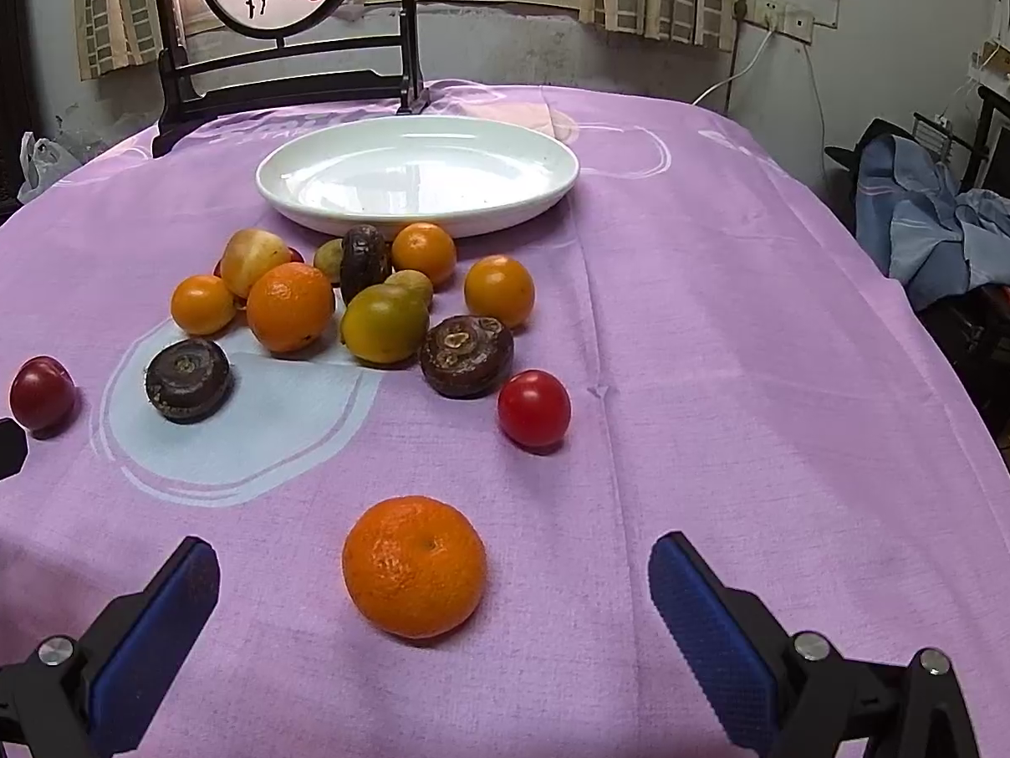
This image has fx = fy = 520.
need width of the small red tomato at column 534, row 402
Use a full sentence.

The physical width of the small red tomato at column 534, row 402 comes out to 1.1 inches.

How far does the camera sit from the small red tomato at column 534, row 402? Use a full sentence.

The camera is separated from the small red tomato at column 534, row 402 by 7.7 inches.

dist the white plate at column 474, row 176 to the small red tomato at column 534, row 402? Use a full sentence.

A string stretched from the white plate at column 474, row 176 to the small red tomato at column 534, row 402 would measure 11.1 inches.

